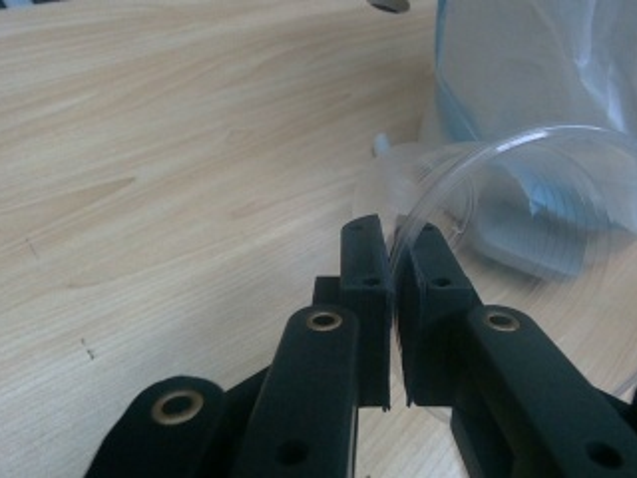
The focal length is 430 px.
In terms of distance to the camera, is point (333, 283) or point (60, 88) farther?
point (60, 88)

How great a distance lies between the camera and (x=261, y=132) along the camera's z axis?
30.5 cm

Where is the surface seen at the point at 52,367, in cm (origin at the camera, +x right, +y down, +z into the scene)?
(-11.8, 5.7, 20.0)

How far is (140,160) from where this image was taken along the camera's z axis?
0.902 feet

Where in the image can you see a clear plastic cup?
[540,247]

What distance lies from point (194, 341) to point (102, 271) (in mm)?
62

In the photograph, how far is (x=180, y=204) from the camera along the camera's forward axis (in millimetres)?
261

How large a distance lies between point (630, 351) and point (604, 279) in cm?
5.0

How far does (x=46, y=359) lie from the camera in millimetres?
202

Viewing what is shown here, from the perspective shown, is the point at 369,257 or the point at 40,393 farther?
the point at 40,393

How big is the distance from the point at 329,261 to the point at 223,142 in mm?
113

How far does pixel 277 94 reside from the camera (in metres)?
0.331

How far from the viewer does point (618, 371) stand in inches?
9.39

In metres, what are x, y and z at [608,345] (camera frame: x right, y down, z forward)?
(0.175, 0.064, 0.248)

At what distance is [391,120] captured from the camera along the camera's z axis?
13.18 inches

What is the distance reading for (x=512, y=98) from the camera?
0.193m

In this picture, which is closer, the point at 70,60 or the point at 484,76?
the point at 484,76

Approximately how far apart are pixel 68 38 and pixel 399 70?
25.9 centimetres
